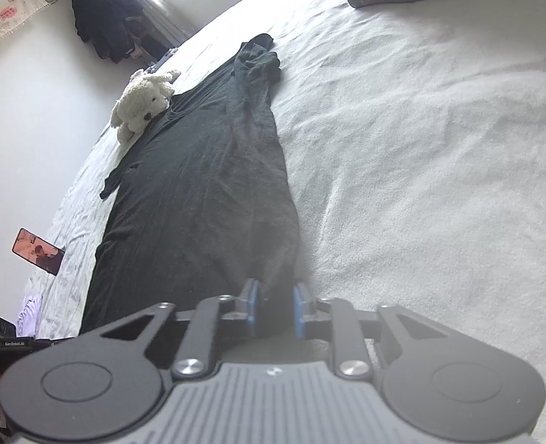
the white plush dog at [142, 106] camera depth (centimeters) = 57.4
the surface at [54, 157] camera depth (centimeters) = 157.4
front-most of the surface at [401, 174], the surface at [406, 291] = surface at [406, 291]
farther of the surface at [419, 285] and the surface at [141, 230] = surface at [141, 230]
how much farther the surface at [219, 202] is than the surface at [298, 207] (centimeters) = 5.0
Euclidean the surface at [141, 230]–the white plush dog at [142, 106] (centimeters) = 41.8
